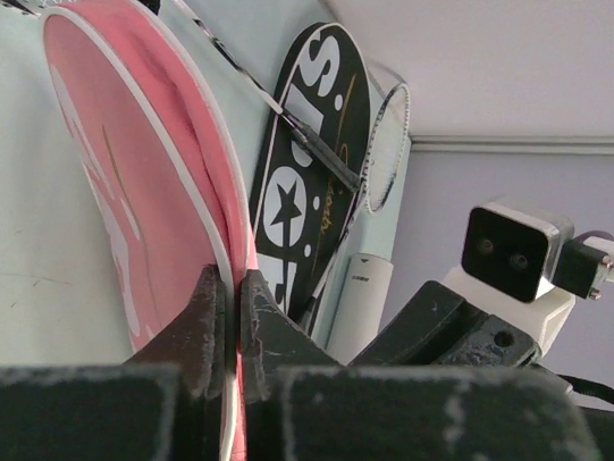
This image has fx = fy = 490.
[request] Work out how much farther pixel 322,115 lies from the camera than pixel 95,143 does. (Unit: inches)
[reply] Estimated 18.3 inches.
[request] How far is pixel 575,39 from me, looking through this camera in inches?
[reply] Approximately 25.7 inches.
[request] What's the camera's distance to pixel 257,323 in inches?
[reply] Approximately 3.8 inches.
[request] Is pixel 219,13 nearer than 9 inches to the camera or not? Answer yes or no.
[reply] No
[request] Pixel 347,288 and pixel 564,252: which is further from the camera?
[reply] My answer is pixel 347,288.
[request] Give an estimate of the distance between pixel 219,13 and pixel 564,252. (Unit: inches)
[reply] Just about 13.8 inches.
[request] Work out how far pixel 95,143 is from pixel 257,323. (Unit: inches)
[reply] 4.1 inches or so.
